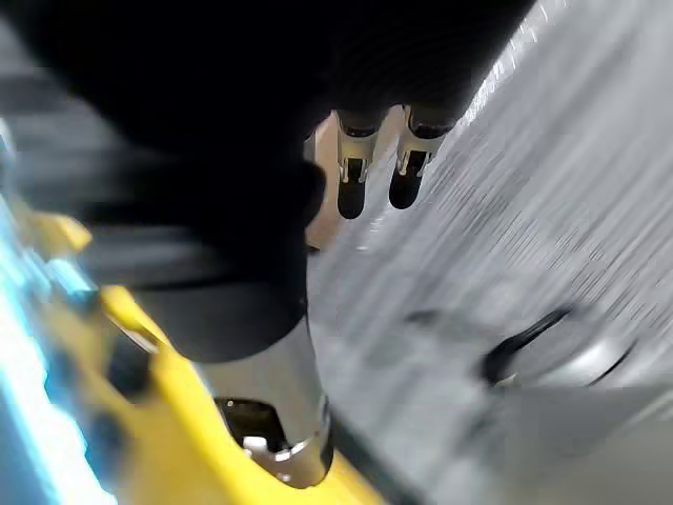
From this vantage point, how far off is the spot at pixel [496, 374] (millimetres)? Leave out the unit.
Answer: 456
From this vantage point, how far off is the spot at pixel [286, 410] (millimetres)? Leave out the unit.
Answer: 102
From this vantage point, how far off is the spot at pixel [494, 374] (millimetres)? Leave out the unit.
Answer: 457
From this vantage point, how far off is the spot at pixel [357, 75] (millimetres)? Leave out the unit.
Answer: 61
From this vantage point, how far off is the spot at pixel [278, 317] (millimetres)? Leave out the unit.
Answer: 80
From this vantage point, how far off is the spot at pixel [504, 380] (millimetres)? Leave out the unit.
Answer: 450
